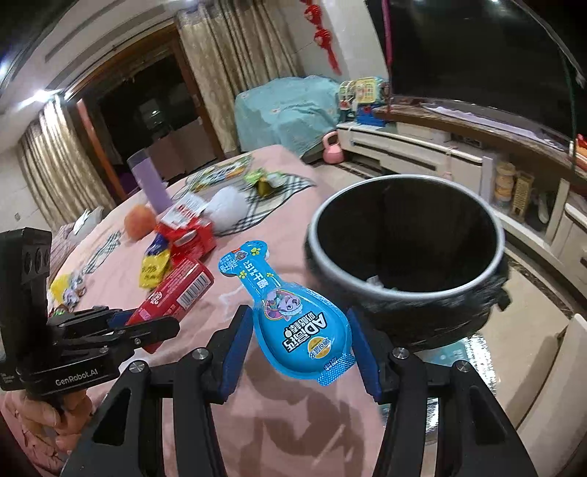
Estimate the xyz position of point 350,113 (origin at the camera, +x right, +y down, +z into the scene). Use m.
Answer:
(0.398, -1.052, 1.445)

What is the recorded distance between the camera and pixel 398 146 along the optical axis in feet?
3.453

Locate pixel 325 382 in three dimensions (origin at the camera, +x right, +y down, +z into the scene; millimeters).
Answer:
(13, 60, 92)

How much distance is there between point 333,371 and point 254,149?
2.177 m

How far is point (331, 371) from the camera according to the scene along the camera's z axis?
0.094 m

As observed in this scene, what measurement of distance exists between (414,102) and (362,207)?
50.46 inches

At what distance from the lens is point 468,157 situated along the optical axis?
67.9 centimetres

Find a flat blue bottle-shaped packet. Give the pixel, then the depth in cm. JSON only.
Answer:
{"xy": [293, 312], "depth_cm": 10.9}

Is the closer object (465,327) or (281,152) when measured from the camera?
(465,327)

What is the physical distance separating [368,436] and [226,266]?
148 millimetres

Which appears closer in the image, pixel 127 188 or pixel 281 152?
pixel 281 152

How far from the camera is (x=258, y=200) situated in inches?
15.34

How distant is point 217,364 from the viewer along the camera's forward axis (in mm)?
70

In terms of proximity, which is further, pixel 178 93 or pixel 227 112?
pixel 178 93

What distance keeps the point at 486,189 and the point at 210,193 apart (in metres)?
1.013

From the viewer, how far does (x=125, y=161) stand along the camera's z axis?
2.811 meters

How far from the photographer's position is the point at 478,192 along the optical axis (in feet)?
2.347

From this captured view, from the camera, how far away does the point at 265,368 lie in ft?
0.526

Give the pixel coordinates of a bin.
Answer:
(407, 289)
